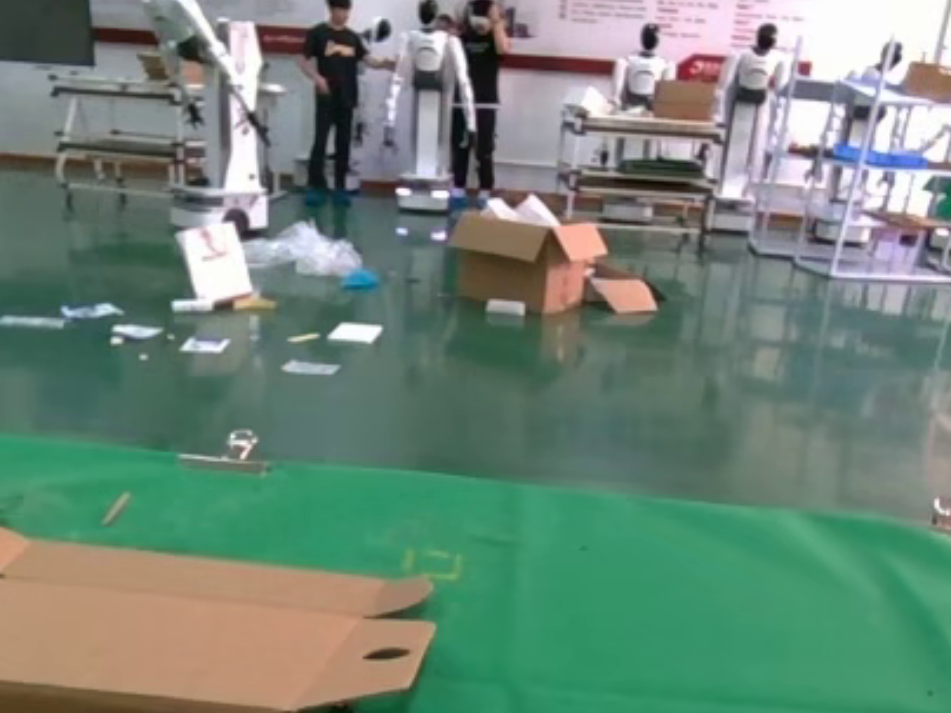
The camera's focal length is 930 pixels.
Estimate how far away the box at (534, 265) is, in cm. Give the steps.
Physical size: about 56.5 cm
Edge pixels: (461, 258), (585, 270)
Size in the image = sqrt((585 - 461)^2 + (270 - 258)^2) = 125 px
Depth = focal length * physical size / size in the image = 930 * 56.5 / 125 = 420.4 cm
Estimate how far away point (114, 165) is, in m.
5.671
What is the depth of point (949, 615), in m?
0.600
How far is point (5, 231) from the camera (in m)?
4.659
